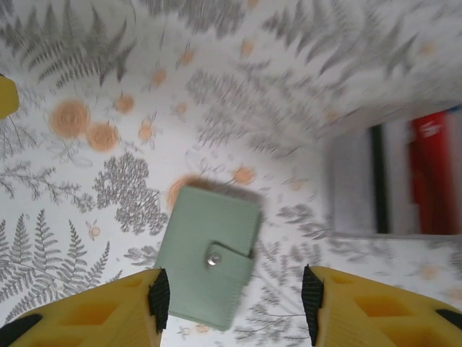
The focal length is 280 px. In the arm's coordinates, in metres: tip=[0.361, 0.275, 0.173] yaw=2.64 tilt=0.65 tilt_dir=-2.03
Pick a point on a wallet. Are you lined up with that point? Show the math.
Wallet: at (206, 256)
Spot straight below the gripper: (241, 253)
Error right in the picture ≈ -0.030 m
Error up in the picture ≈ -0.002 m
Picture right, in the arm's axes = (cos(yaw), sin(yaw)) = (cos(2.64), sin(2.64)) = (-0.877, 0.481)
Picture up, in the arm's axes = (-sin(yaw), cos(yaw)) = (-0.481, -0.877)
Move = error right · picture right + error up · picture up = -0.030 · (-0.877, 0.481) + (-0.002) · (-0.481, -0.877) = (0.027, -0.013) m
Goal = tip + move = (0.361, 0.275) + (0.027, -0.013) = (0.388, 0.262) m
Length of the move = √(0.027² + (-0.013)²) = 0.030 m
Lined up (within 0.02 m)? 0.030 ≥ 0.02, so no
